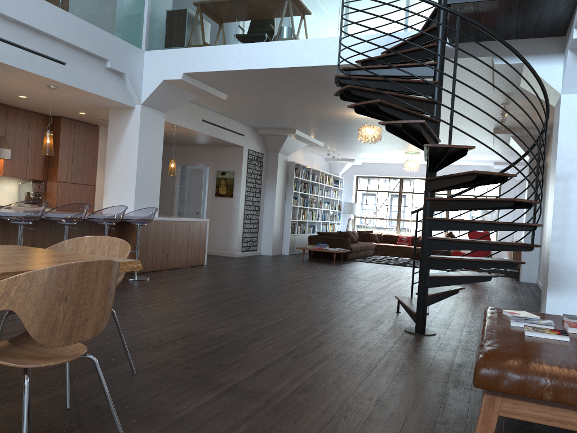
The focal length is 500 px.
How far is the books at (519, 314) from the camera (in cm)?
346.5
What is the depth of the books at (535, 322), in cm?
315.1
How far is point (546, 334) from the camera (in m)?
2.87
